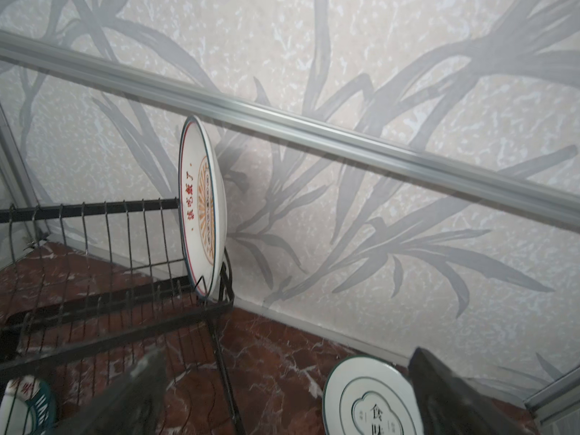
I'm trying to figure out if the surface at x=113, y=386 or the surface at x=459, y=366 is closer to the camera. Which?
=> The surface at x=113, y=386.
please estimate depth for the surface at x=45, y=356
=> 18.6 cm.
How far does the surface at x=473, y=414 sit from the surface at x=459, y=366?
=> 62.6 cm.
I'd like to know which is nearer the camera: the surface at x=72, y=250 or the surface at x=133, y=176.
=> The surface at x=133, y=176.
